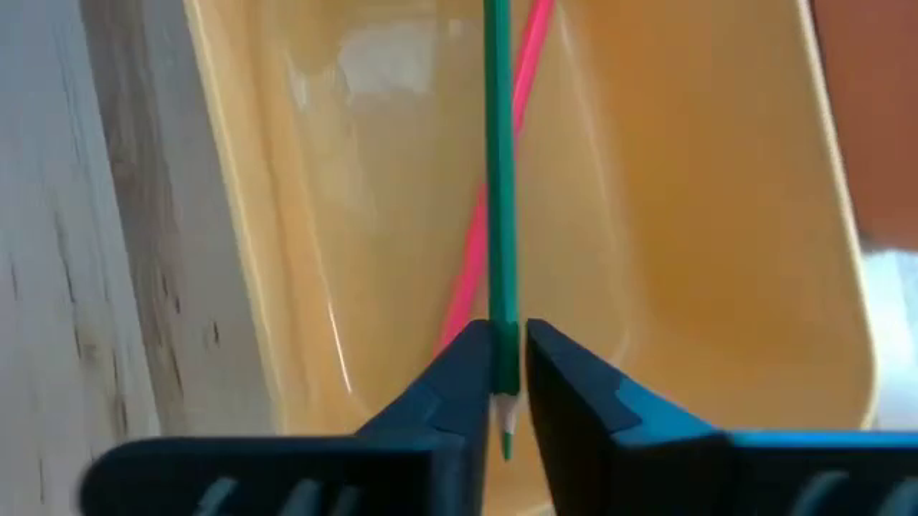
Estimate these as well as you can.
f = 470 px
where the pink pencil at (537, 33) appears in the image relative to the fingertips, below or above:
Above.
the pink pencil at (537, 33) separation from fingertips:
13 centimeters.
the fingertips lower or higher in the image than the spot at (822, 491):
Higher.
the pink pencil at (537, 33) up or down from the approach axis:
Up.
